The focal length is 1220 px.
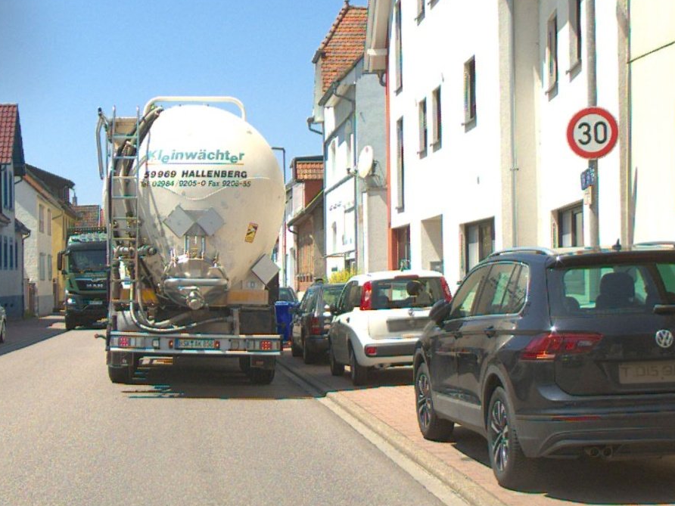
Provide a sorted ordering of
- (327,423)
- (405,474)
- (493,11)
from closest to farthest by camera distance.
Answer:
(405,474) → (327,423) → (493,11)

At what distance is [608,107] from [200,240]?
206 inches

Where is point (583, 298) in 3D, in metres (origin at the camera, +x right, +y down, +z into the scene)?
(1.60, 0.29, 8.27)

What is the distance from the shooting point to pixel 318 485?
9.16m

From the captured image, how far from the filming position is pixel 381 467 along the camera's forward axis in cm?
1002

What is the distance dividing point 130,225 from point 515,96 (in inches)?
310

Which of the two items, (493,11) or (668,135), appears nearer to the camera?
(668,135)

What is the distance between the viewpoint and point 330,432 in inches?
486

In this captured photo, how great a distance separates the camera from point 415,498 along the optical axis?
8.68 m

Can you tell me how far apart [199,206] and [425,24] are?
13.1 metres

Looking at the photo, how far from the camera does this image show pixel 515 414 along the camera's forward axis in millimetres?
8501

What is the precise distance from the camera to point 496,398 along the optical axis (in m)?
9.23

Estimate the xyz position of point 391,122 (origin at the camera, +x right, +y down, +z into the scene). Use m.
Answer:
(1.41, -3.27, 32.66)

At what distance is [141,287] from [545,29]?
27.3 ft

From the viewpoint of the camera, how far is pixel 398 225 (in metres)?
32.1

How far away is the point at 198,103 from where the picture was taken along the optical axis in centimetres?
1613

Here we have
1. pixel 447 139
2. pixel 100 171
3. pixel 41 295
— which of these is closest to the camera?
pixel 100 171

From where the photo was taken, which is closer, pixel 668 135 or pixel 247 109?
pixel 668 135

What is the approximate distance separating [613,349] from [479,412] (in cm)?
165

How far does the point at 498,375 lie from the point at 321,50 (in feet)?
118

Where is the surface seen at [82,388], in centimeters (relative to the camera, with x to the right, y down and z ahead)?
(-364, 184, 1718)

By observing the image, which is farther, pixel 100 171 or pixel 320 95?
pixel 320 95

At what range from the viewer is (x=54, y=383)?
18.2 m
